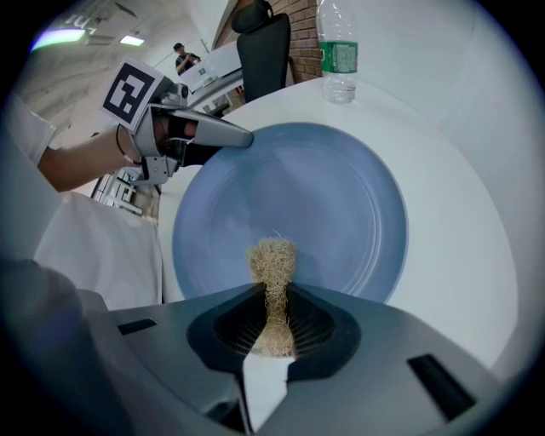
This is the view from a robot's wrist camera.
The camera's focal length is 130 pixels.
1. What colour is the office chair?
The office chair is black.
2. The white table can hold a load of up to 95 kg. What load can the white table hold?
The white table can hold up to 95 kg.
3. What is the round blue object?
A plate
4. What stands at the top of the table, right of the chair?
A clear plastic bottle
5. Tell me how far into the scene the point at (284, 167) sits, measured from the camera.
16 cm
6. How far does the camera sit from the point at (272, 263)?
10 cm
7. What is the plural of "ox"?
The plural of "ox" is "oxen".
